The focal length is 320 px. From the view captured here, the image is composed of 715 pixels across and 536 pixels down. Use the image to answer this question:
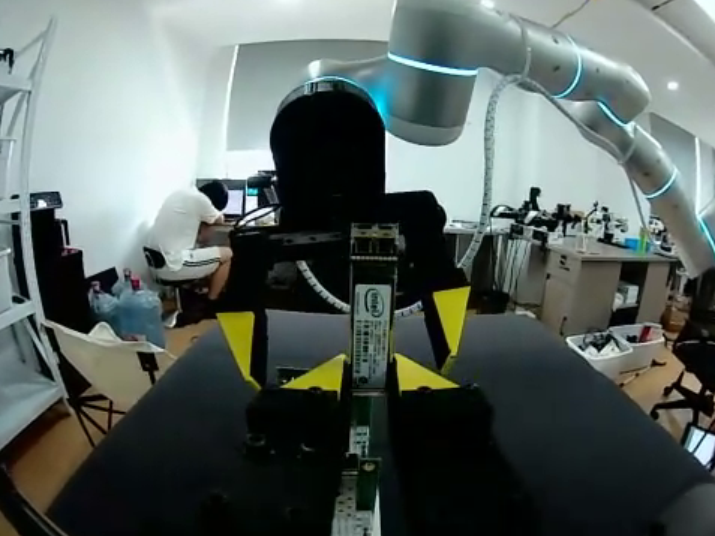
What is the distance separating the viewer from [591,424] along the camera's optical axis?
0.287 meters

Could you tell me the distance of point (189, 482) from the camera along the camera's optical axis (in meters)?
0.221

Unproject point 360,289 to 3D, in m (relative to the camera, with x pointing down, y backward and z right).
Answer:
(0.007, -0.102, 0.001)

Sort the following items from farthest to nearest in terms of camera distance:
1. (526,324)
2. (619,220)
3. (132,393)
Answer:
(619,220) > (132,393) > (526,324)

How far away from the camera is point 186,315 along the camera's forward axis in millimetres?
2196

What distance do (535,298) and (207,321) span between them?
2.578 metres

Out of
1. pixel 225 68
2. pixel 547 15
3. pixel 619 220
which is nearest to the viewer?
pixel 547 15

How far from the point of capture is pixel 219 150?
288.2 cm

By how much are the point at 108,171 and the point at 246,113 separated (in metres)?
1.552

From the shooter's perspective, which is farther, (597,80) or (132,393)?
(132,393)

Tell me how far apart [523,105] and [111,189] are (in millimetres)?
3844

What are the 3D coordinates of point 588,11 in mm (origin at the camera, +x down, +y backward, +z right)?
(-1987, -1330, 1837)

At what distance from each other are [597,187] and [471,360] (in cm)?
337.7

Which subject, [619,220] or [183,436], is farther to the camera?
[619,220]

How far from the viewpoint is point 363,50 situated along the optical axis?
8.445ft

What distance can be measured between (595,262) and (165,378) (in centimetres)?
206.0

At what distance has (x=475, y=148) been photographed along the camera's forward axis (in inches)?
107.60

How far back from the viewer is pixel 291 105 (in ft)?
0.497

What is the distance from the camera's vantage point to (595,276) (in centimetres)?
153.3

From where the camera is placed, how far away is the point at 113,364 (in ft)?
2.133

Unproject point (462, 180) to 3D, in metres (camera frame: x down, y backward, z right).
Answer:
(-0.825, -2.804, 1.000)

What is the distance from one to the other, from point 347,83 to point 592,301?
2075 mm

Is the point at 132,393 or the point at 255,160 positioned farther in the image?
the point at 255,160
